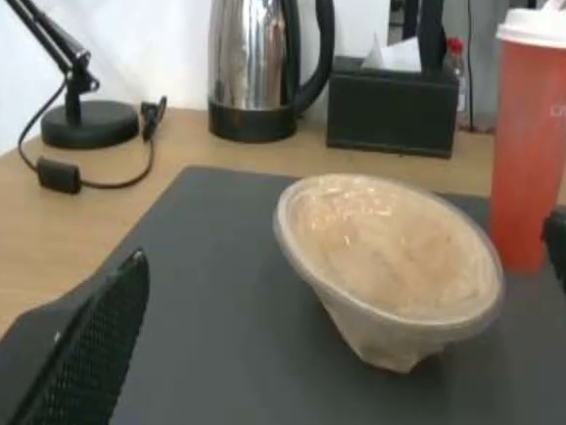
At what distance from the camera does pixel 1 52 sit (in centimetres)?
95.6

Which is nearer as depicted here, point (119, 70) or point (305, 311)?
point (305, 311)

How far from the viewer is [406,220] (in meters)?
0.426

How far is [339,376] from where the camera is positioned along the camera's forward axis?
1.155ft

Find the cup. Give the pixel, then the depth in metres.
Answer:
(541,139), 0.427 metres

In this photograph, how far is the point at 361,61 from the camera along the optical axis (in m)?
0.809

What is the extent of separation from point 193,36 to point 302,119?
232mm

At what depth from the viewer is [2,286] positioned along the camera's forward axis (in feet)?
1.419

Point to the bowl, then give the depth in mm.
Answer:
(392, 270), 413 mm

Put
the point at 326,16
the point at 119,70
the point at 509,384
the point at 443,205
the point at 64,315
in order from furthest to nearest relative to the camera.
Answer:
the point at 119,70
the point at 326,16
the point at 443,205
the point at 509,384
the point at 64,315

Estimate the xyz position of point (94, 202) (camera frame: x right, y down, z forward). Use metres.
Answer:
(-0.220, -0.009, 0.578)

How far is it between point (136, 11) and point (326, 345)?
2.296ft

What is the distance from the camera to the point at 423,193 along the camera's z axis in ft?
1.417

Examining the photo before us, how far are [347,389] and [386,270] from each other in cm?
10.5

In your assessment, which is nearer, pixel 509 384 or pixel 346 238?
pixel 509 384

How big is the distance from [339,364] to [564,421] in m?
0.156

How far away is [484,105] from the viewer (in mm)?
3044

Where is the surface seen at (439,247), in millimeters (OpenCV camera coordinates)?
(129, 21, 388)

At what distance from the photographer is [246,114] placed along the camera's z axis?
757mm
